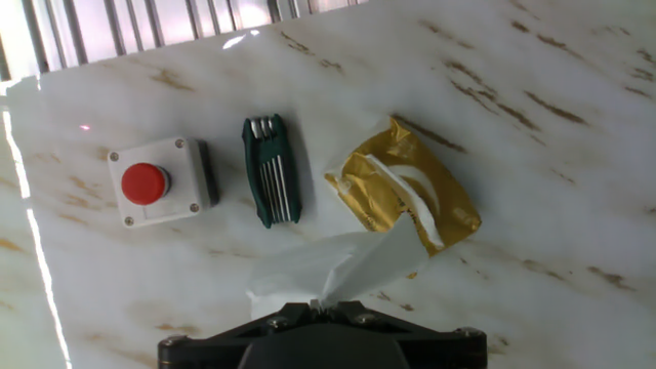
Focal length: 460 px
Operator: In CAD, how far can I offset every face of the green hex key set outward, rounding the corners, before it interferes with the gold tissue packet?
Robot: 2.9 centimetres
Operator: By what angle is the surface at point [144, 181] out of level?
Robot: 1°
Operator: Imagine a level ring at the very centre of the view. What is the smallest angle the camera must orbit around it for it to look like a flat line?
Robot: 86°
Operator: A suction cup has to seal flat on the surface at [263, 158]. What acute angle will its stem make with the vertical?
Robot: 8°
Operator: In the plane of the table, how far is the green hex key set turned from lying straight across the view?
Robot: 82°
